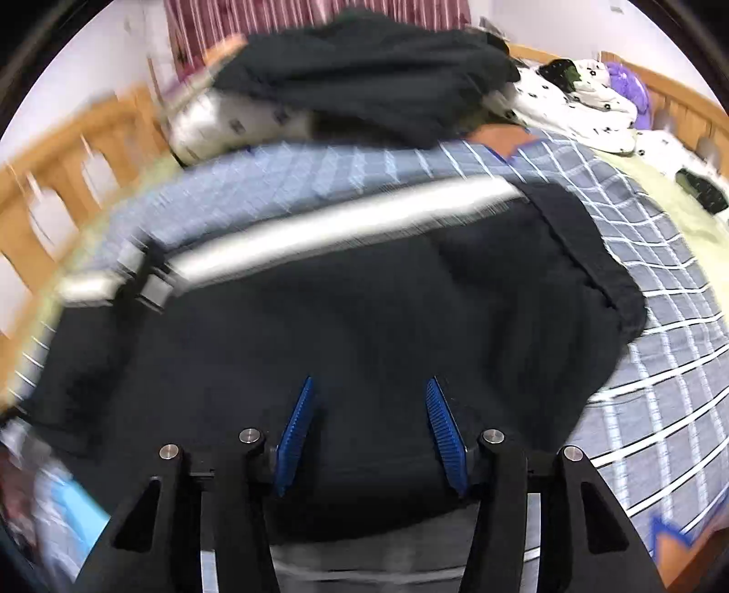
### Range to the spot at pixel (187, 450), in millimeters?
67 millimeters.

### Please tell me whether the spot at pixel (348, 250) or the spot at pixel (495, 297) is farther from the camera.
The spot at pixel (348, 250).

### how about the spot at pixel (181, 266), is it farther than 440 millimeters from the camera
No.

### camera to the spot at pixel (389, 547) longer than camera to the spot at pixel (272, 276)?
No.

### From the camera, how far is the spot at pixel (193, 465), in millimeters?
63 millimeters.

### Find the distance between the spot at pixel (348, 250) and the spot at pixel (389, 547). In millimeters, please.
177 millimeters.

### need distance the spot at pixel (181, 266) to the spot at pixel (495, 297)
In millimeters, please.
266 millimeters.

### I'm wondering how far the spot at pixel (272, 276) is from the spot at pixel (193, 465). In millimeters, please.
144 millimeters.

